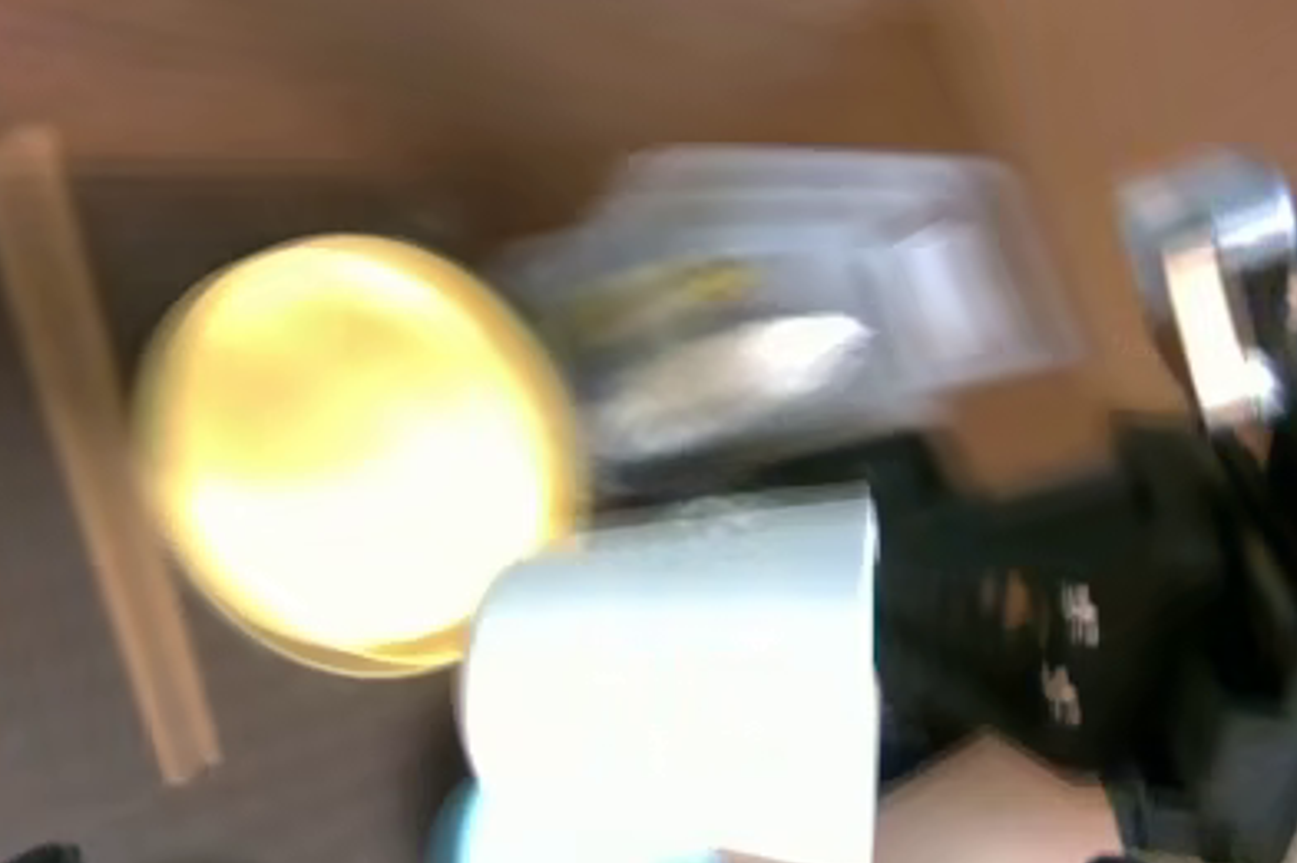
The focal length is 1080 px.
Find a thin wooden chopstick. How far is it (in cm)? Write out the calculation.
Pixel: (14, 166)
Edges: (6, 137), (180, 782)
Size in pixels = √((180 - 6)² + (782 - 137)²) = 668 px
Physical size ≈ 25.6 cm
Distance = focal length · physical size / size in pixels = 1080 · 25.6 / 668 = 41.4 cm
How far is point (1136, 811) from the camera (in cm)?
22.4
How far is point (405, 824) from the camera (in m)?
0.435
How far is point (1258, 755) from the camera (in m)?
0.206
